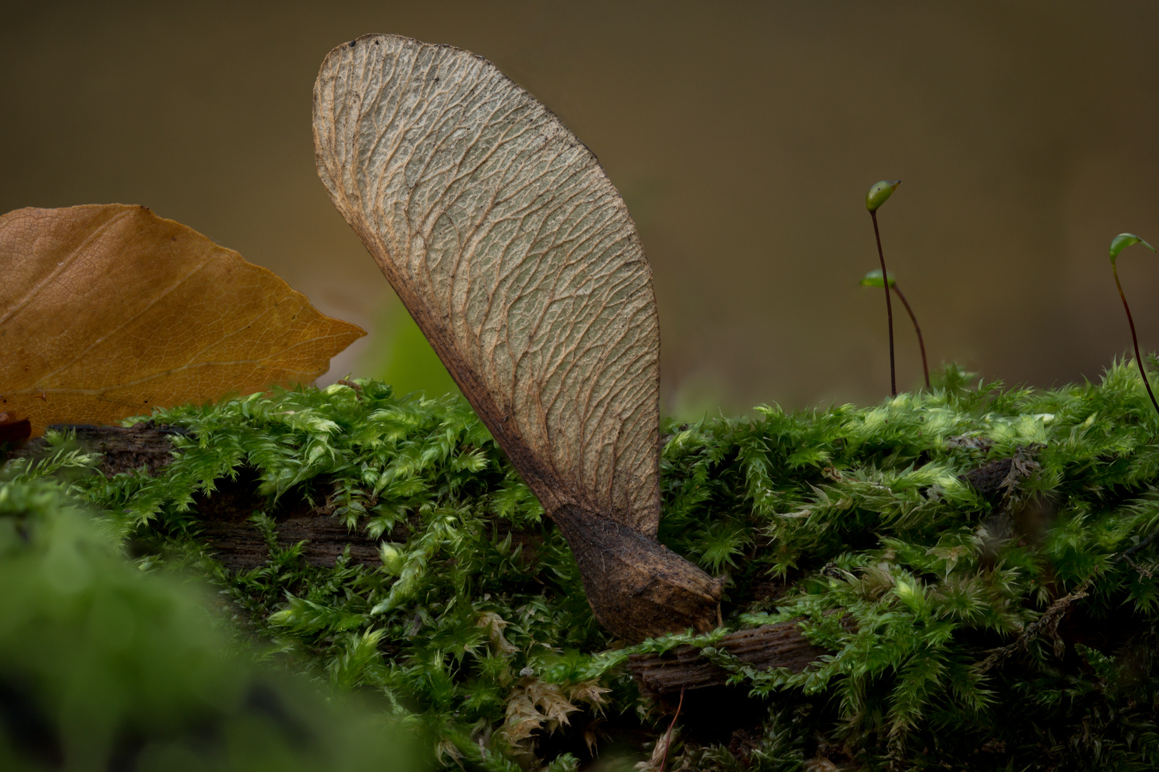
Depth to the moss sporophyte at (873, 208), please. (Unit: inches) Roughly is fine. Just the number.
2

